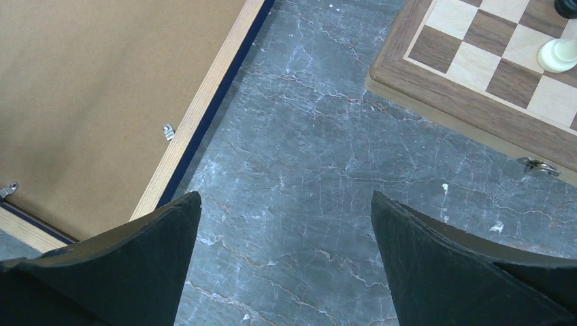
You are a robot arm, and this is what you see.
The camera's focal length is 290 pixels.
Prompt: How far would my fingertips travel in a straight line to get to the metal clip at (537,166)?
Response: approximately 19.9cm

